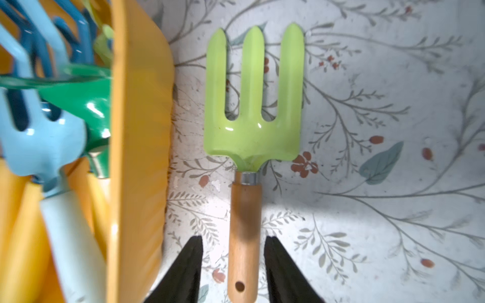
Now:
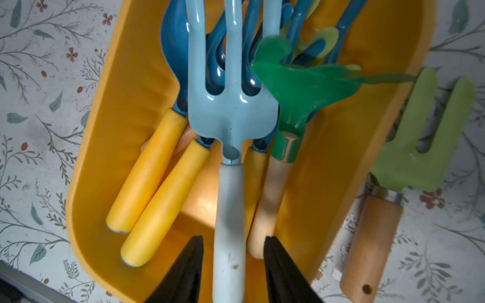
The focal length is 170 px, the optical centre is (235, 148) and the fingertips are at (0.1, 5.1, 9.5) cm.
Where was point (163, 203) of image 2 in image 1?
[19, 248]
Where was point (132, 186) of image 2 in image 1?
out of view
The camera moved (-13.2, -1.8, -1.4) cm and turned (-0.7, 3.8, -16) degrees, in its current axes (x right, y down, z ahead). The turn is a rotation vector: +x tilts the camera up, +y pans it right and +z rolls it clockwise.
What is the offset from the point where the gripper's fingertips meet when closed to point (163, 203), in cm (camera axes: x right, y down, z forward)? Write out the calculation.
Match in image 1: (19, 248)
Lens distortion: small
Without the rotation = (19, 248) rotated by (0.7, -3.8, 16) degrees = (-34, 184)
Disparity in x = -34 − 163 = -197 px
Pixels from centre = -34 − 235 = -269 px
Depth = (focal length × move right − pixels from centre × move ahead) ÷ disparity = (170 × (-13.2) − (-269) × (-1.4)) ÷ (-197) = (-2244 − 376.6) ÷ (-197) = -2620.6 ÷ (-197) = 13.3 cm
Right of the camera ≈ -5.6 cm
Down from the camera ≈ 4.0 cm
Offset = (right, down, depth) − fingertips = (-5.6, 4.0, 13.3) − (0.1, 5.1, 9.5) = (-5.7, -1.1, 3.8) cm
Between the fingers? no
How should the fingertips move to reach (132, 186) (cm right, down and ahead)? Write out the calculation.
Match in image 1: out of view, so can't triangulate
Depth by eye ≈ 13.4 cm
Right of the camera ≈ -8.1 cm
Down from the camera ≈ 2.8 cm
Offset = (right, down, depth) − fingertips = (-8.1, 2.8, 13.4) − (0.1, 5.1, 9.5) = (-8.2, -2.3, 3.9) cm
Between the fingers? no
